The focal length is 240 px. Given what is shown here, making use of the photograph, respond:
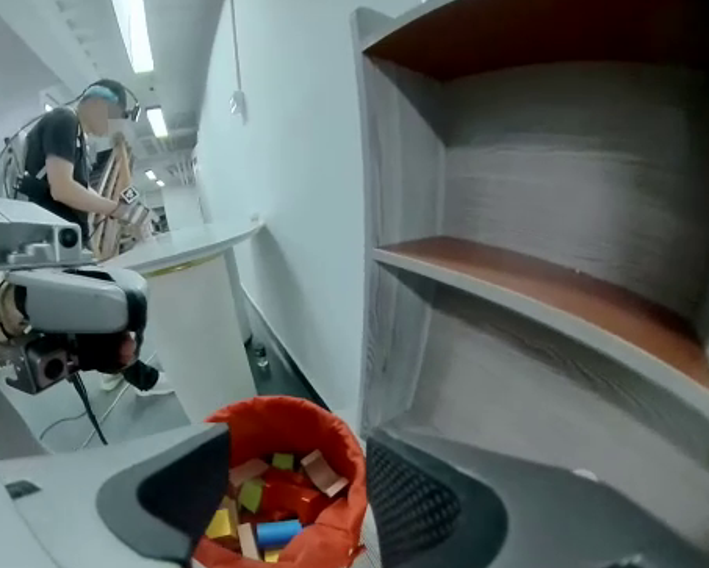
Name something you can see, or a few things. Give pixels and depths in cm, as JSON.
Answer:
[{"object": "toy blocks", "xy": [268, 507], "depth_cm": 19.5}]

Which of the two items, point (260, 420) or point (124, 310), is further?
point (260, 420)

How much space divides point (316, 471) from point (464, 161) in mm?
410

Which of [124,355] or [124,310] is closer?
[124,310]

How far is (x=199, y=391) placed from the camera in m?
0.57

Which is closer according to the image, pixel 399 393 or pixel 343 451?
pixel 343 451

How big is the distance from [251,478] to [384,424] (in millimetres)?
264

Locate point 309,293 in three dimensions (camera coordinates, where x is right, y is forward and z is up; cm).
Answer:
(-14.7, 76.2, -3.0)

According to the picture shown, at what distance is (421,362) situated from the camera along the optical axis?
403mm

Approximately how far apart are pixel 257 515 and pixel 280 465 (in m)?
0.07

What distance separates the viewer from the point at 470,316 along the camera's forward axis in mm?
321

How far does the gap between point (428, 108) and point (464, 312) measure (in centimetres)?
26.1

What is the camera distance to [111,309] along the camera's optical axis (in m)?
0.08

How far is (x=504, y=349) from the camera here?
285 mm

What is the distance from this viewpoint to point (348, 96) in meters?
0.41

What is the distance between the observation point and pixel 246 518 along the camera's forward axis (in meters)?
0.18

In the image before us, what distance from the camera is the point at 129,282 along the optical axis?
0.10 m

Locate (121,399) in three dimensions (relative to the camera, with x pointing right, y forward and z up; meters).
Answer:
(-1.217, 0.777, -0.610)
